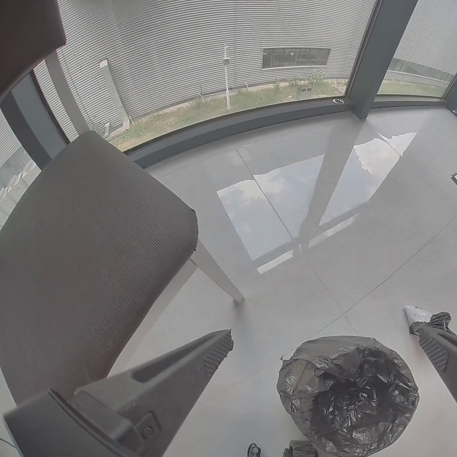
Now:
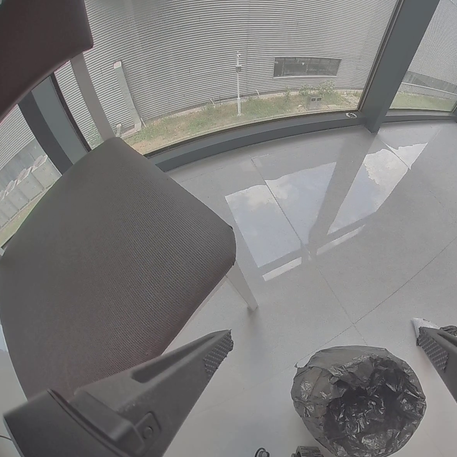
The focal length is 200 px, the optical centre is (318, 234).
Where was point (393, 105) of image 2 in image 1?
[381, 91]
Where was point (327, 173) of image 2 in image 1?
[314, 161]
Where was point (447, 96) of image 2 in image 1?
[439, 83]
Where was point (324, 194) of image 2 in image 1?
[312, 182]
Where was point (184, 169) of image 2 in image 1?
[168, 162]
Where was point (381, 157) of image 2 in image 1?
[373, 147]
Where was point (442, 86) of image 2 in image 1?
[434, 74]
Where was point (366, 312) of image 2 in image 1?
[356, 302]
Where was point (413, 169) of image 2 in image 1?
[403, 155]
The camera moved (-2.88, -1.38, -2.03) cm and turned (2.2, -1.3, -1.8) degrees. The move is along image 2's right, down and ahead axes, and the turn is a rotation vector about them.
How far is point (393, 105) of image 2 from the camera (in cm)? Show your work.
Same point in image 1: (381, 91)
Lens distortion: too large to triangulate
Estimated depth ≈ 125.1 cm
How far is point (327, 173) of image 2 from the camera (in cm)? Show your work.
Same point in image 1: (314, 161)
Lens distortion: small
With the camera's turn undone = (314, 161) rotated by (-2.2, 1.3, 1.8) degrees = (321, 170)
Shift in x = 321 - 327 = -6 px, too small to triangulate
Estimated depth ≈ 89.0 cm
